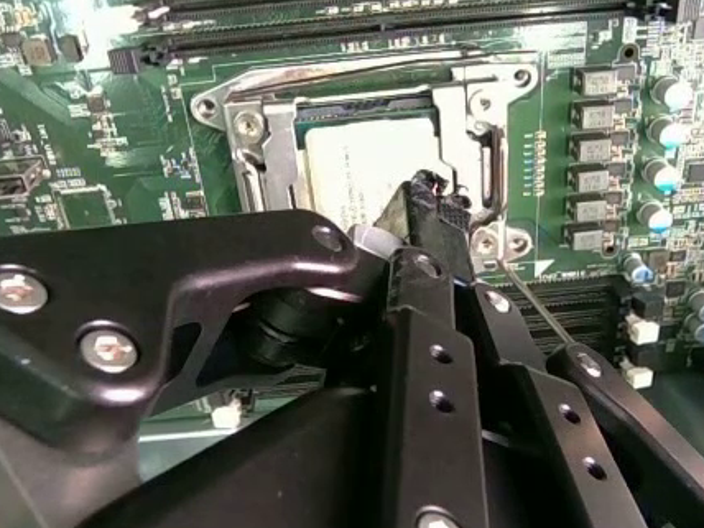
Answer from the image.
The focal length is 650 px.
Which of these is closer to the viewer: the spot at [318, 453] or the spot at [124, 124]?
spot at [318, 453]
